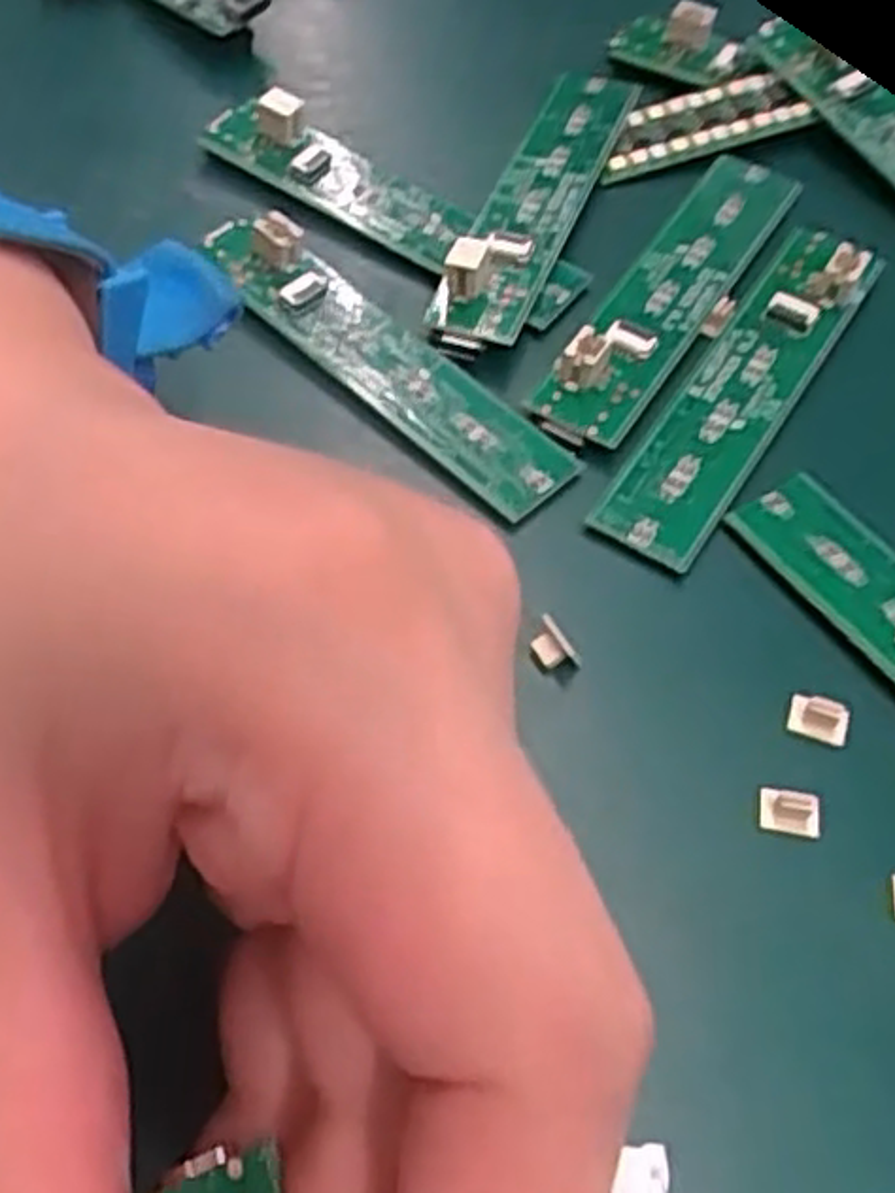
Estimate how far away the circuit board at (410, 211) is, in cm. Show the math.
Edge pixels: (222, 110), (574, 304)
Physical size ≈ 7.6 cm
Size in the image = √((574 − 222)² + (304 − 110)²) = 402 px
Focal length ≈ 1220 px
Depth = focal length × physical size ÷ size in the image = 1220 × 7.6 ÷ 402 = 23.1 cm
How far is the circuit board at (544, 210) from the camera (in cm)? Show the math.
Edge pixels: (594, 74), (457, 346)
Physical size ≈ 5.8 cm
Size in the image = √((594 − 457)² + (346 − 74)²) = 305 px
Depth = focal length × physical size ÷ size in the image = 1220 × 5.8 ÷ 305 = 23.2 cm
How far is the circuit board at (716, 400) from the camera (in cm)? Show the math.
Edge pixels: (838, 236), (629, 551)
Physical size ≈ 6.4 cm
Size in the image = √((838 − 629)² + (551 − 236)²) = 378 px
Depth = focal length × physical size ÷ size in the image = 1220 × 6.4 ÷ 378 = 20.7 cm
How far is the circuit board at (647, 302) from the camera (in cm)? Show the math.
Edge pixels: (761, 164), (562, 439)
Physical size ≈ 6.1 cm
Size in the image = √((761 − 562)² + (439 − 164)²) = 339 px
Depth = focal length × physical size ÷ size in the image = 1220 × 6.1 ÷ 339 = 22.0 cm
